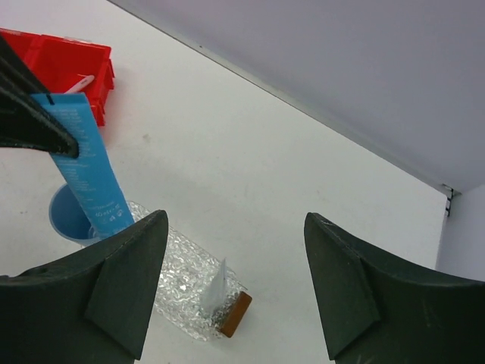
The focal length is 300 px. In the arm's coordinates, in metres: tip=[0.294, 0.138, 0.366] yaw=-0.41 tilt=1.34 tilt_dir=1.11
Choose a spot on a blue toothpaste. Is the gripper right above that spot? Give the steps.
Blue toothpaste: pixel (88, 174)
Going straight down, the gripper lands at: (192, 294)
Error right in the image: about -0.090 m
Error up in the image: about 0.042 m
Image right, in the arm's axes = (cos(yaw), sin(yaw)) = (cos(-0.41), sin(-0.41)) = (0.917, -0.399)
Image up, in the arm's axes = (-sin(yaw), cos(yaw)) = (0.399, 0.917)
Move = error right * image right + error up * image up = -0.090 * (0.917, -0.399) + 0.042 * (0.399, 0.917) = (-0.066, 0.074) m
Target = tip + move = (0.294, 0.138) + (-0.066, 0.074) = (0.228, 0.212) m
Length of the move = sqrt((-0.066)^2 + 0.074^2) = 0.099 m
Lined up (within 0.02 m)? 0.099 >= 0.02, so no
